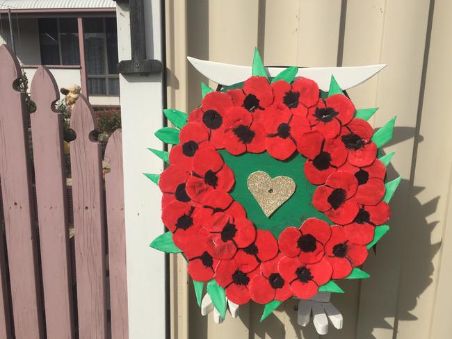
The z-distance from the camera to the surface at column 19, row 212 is 1.467 metres.
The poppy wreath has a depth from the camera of 1.133 metres.
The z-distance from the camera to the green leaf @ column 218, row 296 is 1.166 metres.
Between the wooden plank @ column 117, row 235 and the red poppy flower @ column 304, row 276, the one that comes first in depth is the red poppy flower.
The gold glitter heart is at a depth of 1.136 metres.
